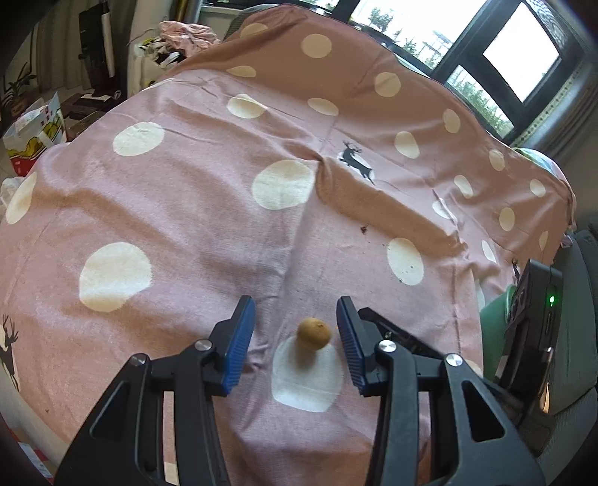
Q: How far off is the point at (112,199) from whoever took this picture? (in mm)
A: Maybe 158mm.
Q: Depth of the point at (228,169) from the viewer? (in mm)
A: Looks like 232mm.
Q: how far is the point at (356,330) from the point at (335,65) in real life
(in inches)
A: I get 21.4in.
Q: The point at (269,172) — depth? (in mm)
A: I'd say 239mm.
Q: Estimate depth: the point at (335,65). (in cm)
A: 39.9cm.
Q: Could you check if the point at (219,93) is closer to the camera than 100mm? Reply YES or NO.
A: NO.
